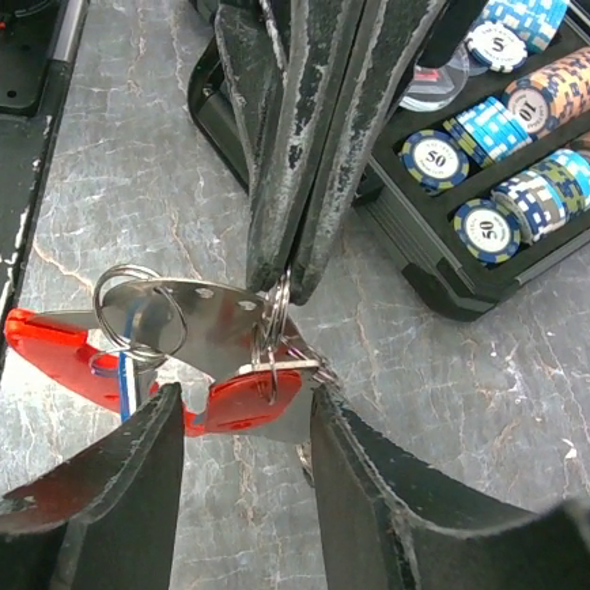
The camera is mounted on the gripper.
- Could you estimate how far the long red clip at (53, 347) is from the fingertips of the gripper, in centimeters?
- 5.2 cm
